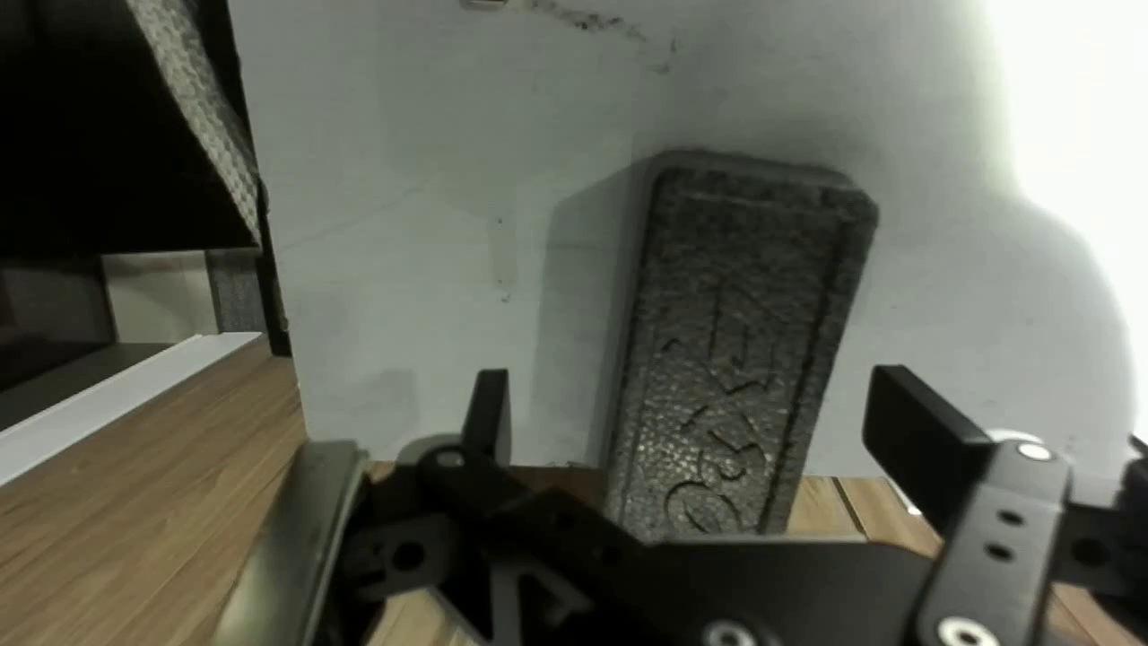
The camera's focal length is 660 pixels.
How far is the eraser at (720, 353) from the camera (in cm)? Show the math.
Real span: about 5.2 cm
Edges: (625, 334), (828, 375)
Span in the image = sqrt((828 - 625)^2 + (375 - 334)^2) = 207 px
Distance = focal length * real span / span in the image = 660 * 5.2 / 207 = 16.6 cm
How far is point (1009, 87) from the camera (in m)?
0.17
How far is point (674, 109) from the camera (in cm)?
17.7
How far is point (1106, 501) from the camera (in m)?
0.11
